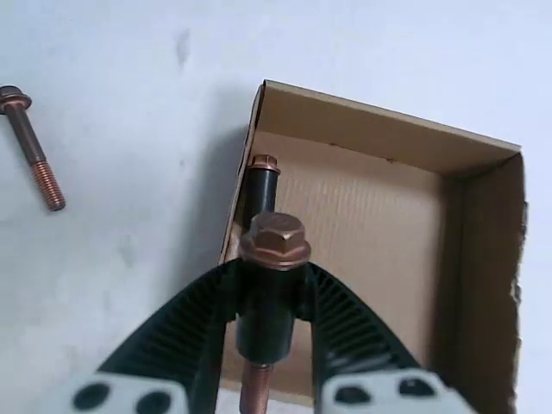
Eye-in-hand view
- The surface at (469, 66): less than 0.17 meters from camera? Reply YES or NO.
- NO
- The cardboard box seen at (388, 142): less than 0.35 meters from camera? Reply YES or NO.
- YES
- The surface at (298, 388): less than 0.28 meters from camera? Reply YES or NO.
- YES
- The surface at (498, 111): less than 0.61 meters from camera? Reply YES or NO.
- YES
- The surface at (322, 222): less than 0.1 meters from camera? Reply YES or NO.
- NO
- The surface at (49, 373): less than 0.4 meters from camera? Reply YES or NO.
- YES
